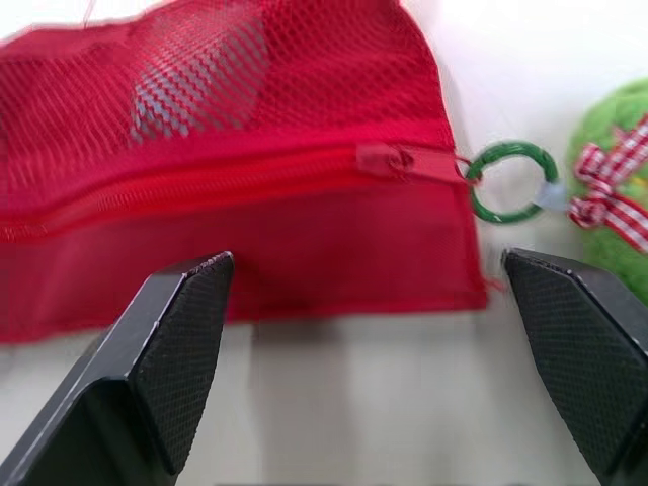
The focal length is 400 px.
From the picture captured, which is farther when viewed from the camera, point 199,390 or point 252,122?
point 252,122

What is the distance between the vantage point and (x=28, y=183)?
128 mm

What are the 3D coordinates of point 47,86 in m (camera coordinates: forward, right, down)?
(0.151, -0.107, -0.060)

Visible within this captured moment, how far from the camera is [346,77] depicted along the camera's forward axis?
0.384 feet

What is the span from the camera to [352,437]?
92 millimetres

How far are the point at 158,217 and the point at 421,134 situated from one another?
74mm

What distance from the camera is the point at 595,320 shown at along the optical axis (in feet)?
0.21

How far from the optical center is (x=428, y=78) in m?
0.12

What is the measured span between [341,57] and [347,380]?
9.4 cm

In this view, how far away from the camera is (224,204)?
0.10 metres

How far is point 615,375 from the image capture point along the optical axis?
61mm

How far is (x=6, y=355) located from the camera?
0.12 metres

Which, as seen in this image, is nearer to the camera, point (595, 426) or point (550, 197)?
point (595, 426)

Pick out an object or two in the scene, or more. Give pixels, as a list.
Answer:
- green ring (510, 181)

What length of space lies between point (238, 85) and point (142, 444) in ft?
0.33

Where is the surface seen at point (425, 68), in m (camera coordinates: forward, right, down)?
(0.118, 0.030, -0.052)

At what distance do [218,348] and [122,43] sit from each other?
0.435ft

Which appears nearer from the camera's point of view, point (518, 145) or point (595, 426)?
point (595, 426)
